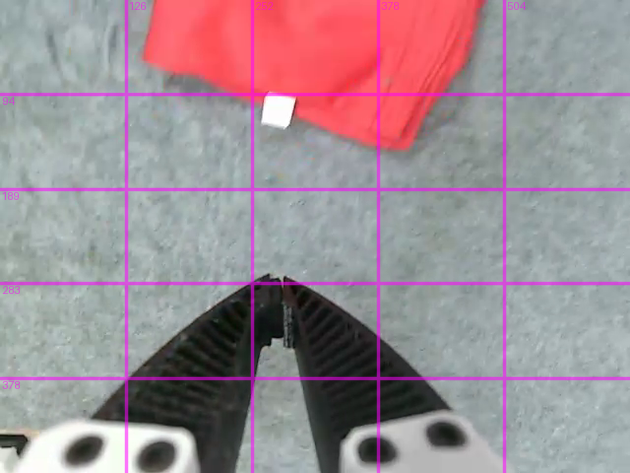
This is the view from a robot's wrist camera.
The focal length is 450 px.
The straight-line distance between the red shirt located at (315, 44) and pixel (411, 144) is eighty-eight millimetres.
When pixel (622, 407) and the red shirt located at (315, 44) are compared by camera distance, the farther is pixel (622, 407).
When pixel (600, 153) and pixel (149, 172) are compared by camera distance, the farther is pixel (600, 153).
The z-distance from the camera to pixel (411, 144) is two hundred seventy-five millimetres.
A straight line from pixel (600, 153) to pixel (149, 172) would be two hundred eighty-nine millimetres long.
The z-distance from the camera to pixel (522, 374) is three hundred nineteen millimetres.
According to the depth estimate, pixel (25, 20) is two hundred twenty-six millimetres from the camera.
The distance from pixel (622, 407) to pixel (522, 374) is ninety-six millimetres.
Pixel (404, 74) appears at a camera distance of two hundred thirty-three millimetres.
